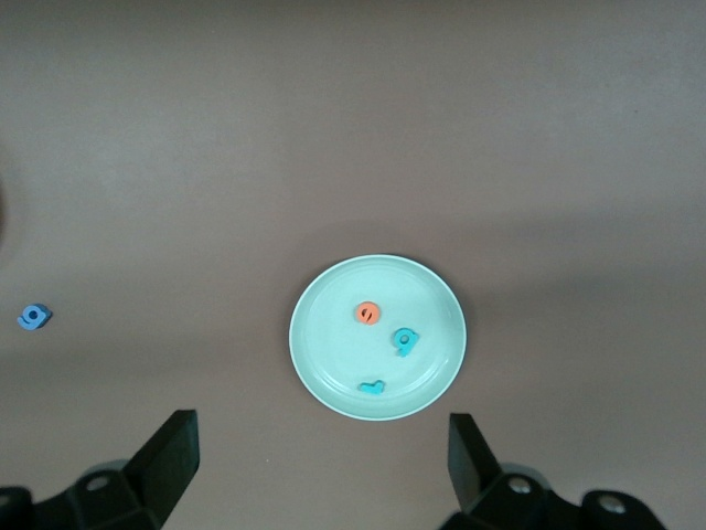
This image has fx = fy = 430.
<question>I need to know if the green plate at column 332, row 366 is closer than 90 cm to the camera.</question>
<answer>yes</answer>
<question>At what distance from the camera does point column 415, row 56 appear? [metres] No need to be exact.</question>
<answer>about 0.44 m</answer>
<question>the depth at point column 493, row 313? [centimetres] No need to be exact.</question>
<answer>about 49 cm</answer>
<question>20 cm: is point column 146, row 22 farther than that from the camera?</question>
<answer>yes</answer>
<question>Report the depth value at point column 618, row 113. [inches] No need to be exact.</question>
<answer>about 18 in</answer>
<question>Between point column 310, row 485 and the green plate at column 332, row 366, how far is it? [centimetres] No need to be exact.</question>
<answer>about 17 cm</answer>
